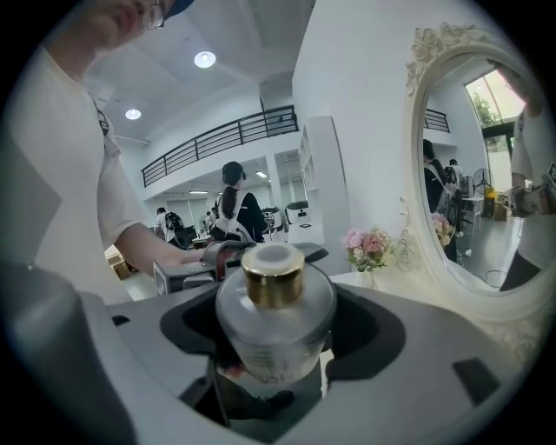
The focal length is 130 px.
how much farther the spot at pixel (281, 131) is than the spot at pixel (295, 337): 308 cm
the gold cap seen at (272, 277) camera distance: 7 cm
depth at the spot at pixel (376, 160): 50 cm
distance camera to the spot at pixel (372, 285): 48 cm
